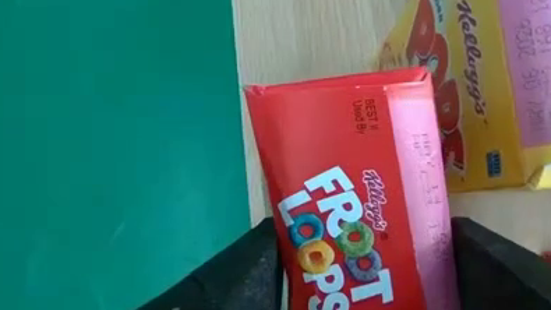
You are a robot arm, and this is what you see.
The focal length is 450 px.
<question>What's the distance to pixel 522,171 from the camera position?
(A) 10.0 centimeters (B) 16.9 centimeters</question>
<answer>A</answer>
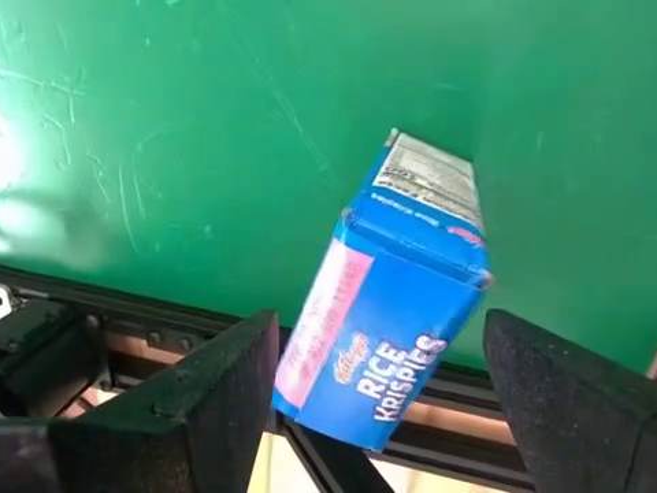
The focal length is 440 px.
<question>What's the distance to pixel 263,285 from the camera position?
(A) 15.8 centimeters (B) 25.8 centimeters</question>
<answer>B</answer>
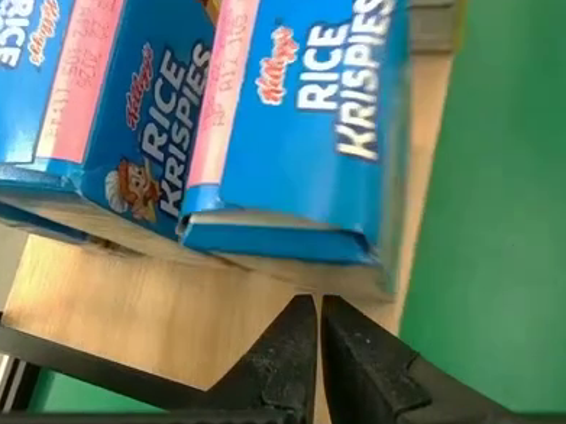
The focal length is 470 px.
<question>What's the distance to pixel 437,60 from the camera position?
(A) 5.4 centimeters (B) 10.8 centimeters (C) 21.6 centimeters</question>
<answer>C</answer>
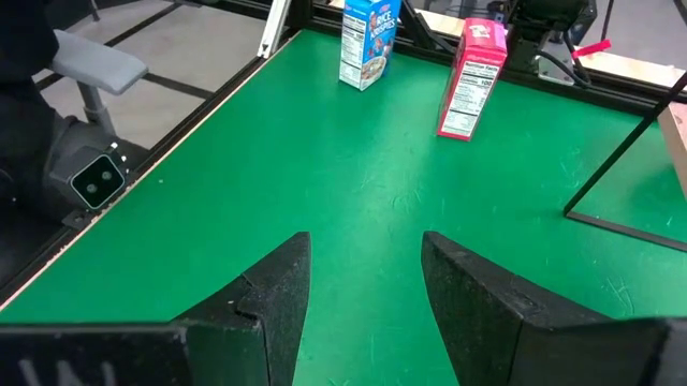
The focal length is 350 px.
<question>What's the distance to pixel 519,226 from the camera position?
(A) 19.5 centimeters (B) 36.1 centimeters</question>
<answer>B</answer>
